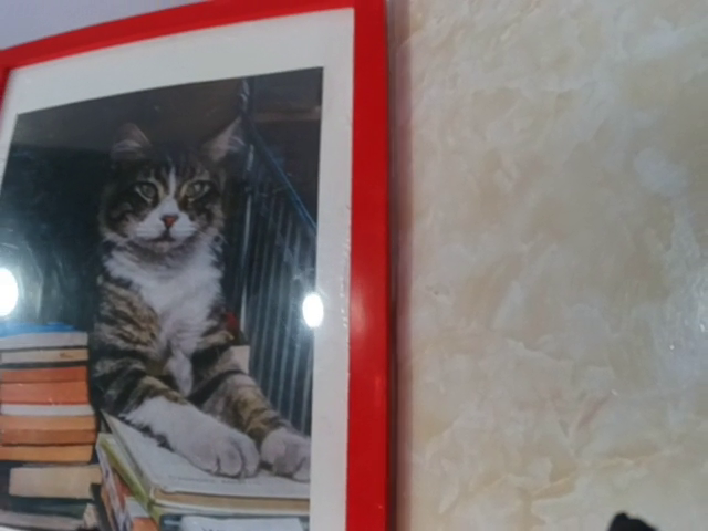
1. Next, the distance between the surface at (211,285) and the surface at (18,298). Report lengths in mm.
149 millimeters
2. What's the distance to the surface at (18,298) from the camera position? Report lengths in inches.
13.9 inches
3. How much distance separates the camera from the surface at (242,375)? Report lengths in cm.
30.8 centimeters
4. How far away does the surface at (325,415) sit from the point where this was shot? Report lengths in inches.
11.5 inches
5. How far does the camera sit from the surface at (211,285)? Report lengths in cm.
32.5 centimeters
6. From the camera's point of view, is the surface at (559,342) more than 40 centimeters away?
no
